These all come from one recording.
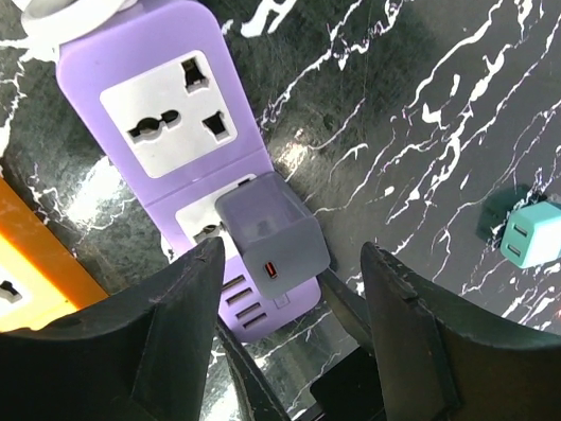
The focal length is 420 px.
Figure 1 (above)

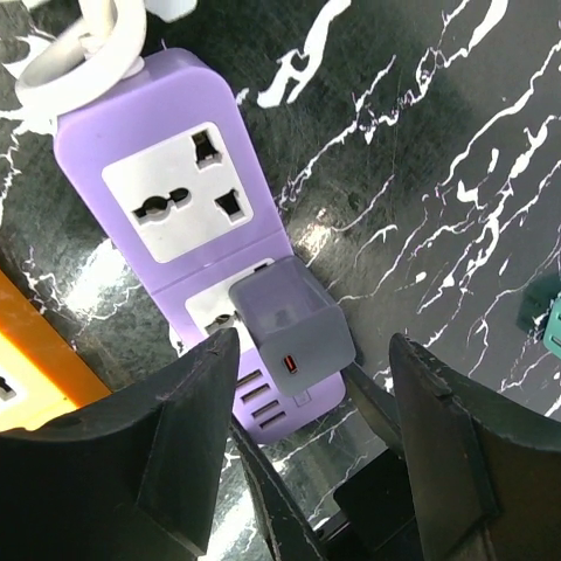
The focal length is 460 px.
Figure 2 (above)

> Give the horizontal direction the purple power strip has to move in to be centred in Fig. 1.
right
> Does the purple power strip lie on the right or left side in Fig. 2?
left
